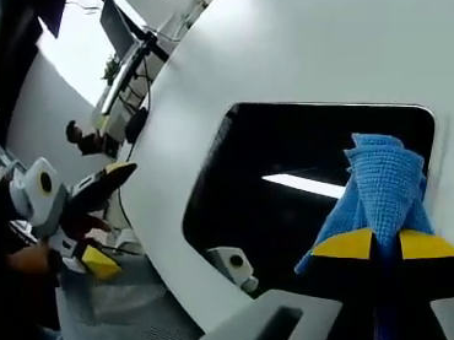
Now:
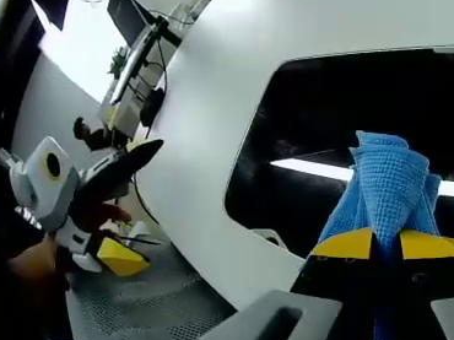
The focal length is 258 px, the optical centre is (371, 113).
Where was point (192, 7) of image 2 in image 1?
[187, 16]
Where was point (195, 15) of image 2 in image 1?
[189, 24]
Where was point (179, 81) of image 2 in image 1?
[162, 102]
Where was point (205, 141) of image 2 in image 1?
[173, 168]
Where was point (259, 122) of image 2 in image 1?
[210, 159]
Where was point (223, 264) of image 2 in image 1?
[181, 277]
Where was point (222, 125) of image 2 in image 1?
[186, 156]
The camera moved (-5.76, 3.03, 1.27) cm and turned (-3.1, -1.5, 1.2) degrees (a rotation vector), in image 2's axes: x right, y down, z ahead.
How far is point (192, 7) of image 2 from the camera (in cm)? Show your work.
In image 1: (187, 16)
Lens distortion: too large to triangulate
Depth by eye ≈ 346.3 cm
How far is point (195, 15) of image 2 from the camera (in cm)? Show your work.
In image 1: (189, 24)
Lens distortion: too large to triangulate
Depth by eye ≈ 350.1 cm
